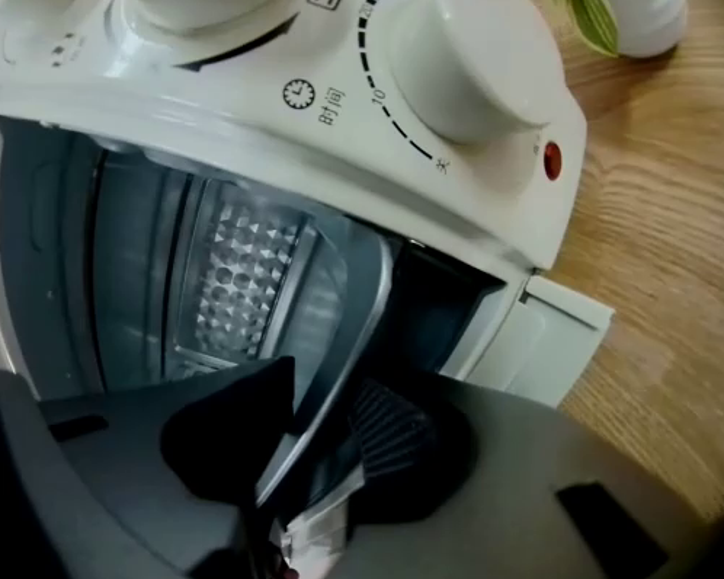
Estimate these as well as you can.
Pixel <149, 102> sits 2.0cm from the camera.
Of pixel <165, 275> and pixel <329, 184>, the more distant from the viewpoint is pixel <165, 275>.
Of pixel <474, 130> and pixel <256, 245>, the one in front from the camera's view is pixel <474, 130>.
Along the camera's viewing axis, pixel <157, 303> is 20.2cm out.
Seen from the camera, pixel <249, 256> lies at a depth of 26.9cm.
The estimated distance from pixel <149, 102> to pixel <329, 184> is 4.3cm.
